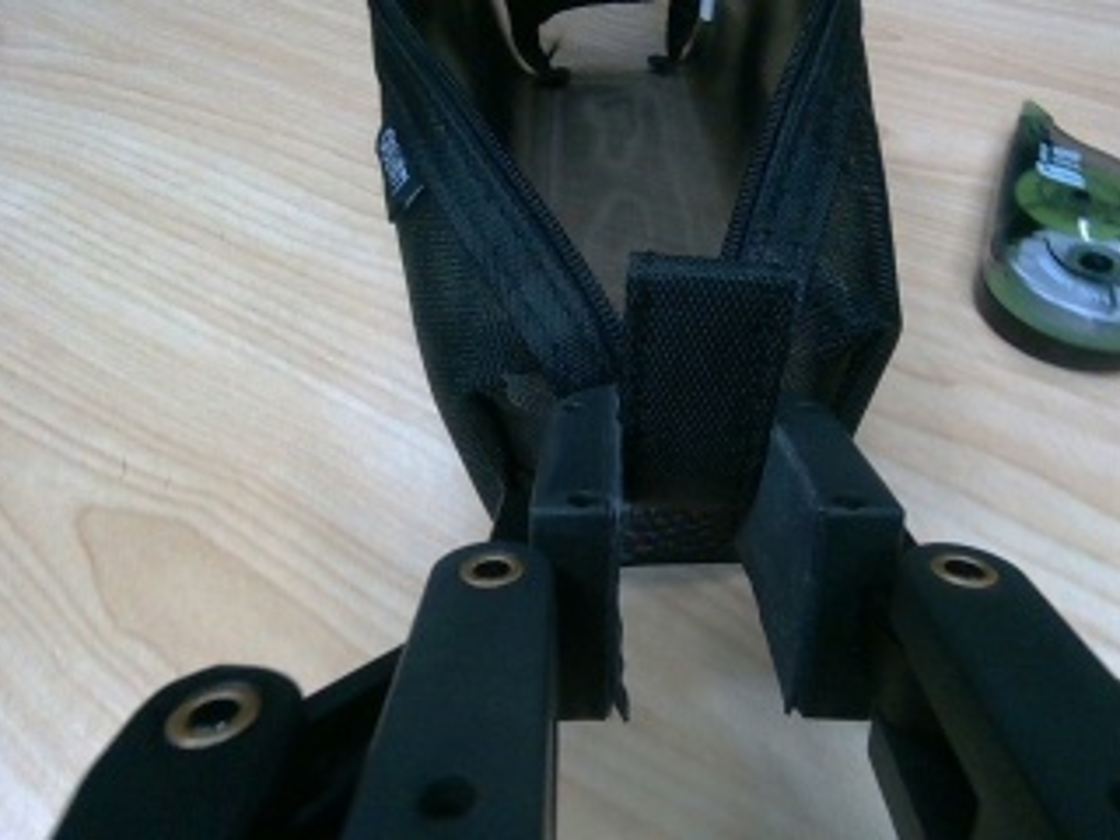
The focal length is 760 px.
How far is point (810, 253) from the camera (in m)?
0.098
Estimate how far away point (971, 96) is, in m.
0.253
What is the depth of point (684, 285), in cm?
8.3
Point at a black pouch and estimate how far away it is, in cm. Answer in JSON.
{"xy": [638, 208], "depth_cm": 21.9}
